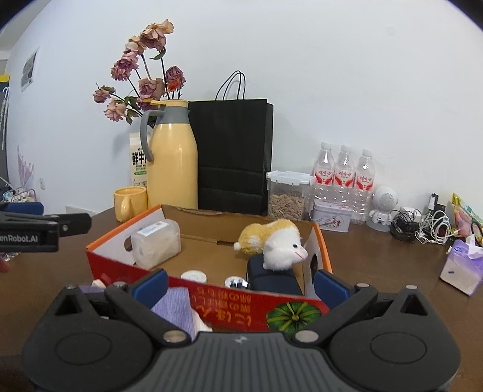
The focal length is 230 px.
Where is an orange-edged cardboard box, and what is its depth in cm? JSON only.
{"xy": [241, 305], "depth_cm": 22.6}
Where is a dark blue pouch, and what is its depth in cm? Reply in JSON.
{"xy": [273, 279], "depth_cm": 30.3}
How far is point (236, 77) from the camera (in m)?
0.619
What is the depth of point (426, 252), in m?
0.447
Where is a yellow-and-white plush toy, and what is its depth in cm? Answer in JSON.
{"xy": [275, 241], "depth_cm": 30.8}
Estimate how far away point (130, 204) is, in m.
0.506
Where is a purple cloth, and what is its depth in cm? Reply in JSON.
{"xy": [178, 308], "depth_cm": 20.4}
